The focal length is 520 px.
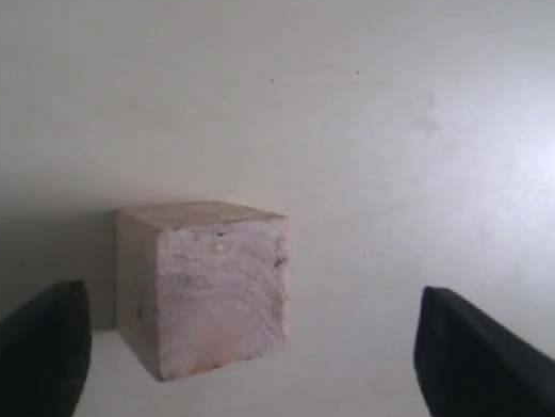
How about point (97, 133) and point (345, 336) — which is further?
point (345, 336)

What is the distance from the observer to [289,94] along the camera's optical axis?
0.632 ft

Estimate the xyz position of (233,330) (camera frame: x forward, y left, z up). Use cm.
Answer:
(14.5, 1.2, -3.3)

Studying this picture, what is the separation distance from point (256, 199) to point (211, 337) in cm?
6.3

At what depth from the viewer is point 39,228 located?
0.501ft

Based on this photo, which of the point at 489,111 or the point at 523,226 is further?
the point at 523,226

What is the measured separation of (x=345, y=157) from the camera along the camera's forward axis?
210 mm

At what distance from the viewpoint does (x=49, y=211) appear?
153 millimetres

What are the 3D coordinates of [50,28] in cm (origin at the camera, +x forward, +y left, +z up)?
(14.7, 6.5, 5.2)

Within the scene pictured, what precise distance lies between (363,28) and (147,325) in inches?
5.52

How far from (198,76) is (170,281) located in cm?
7.4

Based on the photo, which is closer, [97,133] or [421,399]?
[97,133]

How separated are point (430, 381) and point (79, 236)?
106mm

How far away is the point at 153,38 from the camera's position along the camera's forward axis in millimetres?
163

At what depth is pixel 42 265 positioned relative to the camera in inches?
6.08

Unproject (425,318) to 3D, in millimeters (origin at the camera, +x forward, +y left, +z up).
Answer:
(119, -32, -24)

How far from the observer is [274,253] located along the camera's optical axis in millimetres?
149

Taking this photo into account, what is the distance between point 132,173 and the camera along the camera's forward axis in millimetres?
165

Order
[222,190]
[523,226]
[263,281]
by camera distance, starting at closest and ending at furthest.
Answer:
[263,281] → [222,190] → [523,226]

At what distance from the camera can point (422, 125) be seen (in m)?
0.230

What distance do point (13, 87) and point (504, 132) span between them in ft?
0.711

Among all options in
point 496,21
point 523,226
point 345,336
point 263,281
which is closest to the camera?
point 263,281

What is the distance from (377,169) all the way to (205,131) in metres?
0.080
